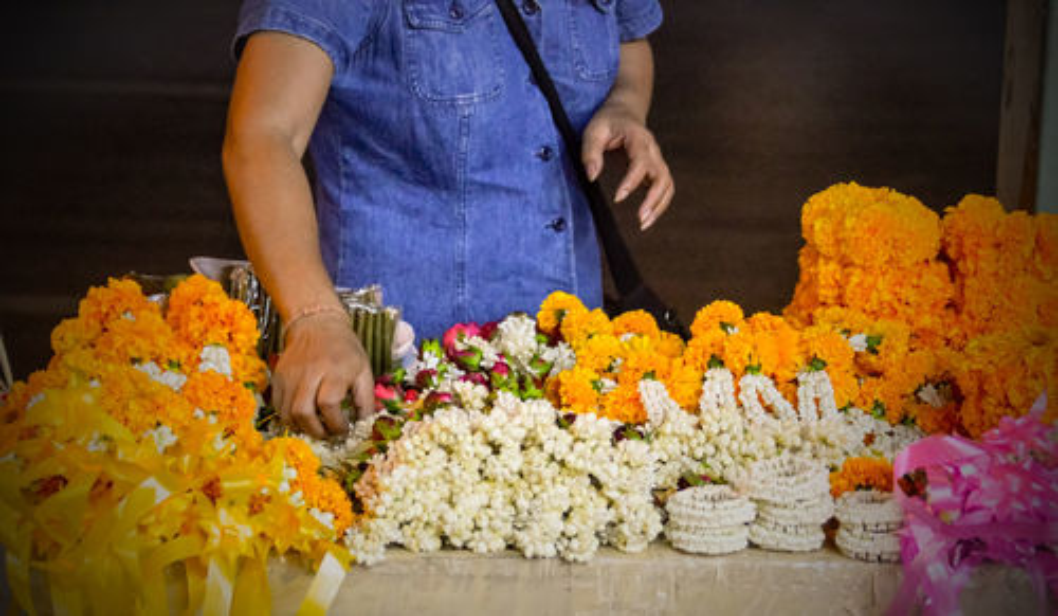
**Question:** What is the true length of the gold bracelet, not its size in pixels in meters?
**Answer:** about 0.07 m

